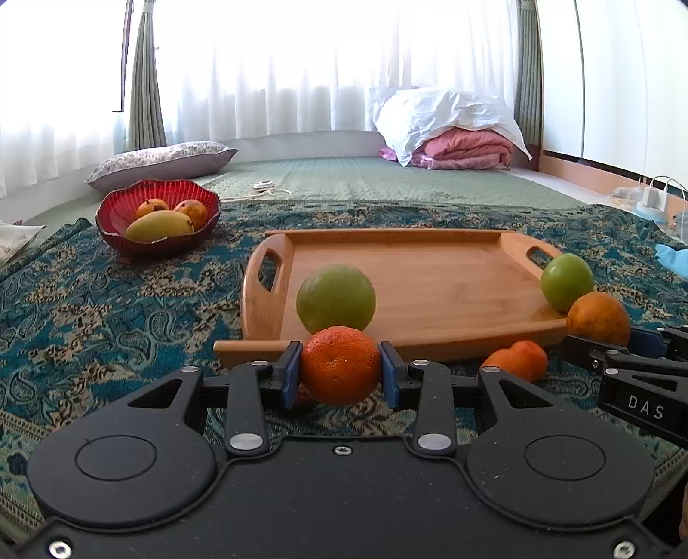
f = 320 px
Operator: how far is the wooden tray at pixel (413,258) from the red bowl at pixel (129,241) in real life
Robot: 0.385 metres
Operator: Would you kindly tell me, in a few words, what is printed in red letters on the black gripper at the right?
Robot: The letters are white, reading "DAS".
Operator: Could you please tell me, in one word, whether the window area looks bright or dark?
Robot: Bright
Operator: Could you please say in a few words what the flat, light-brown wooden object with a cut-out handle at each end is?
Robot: A wooden serving tray
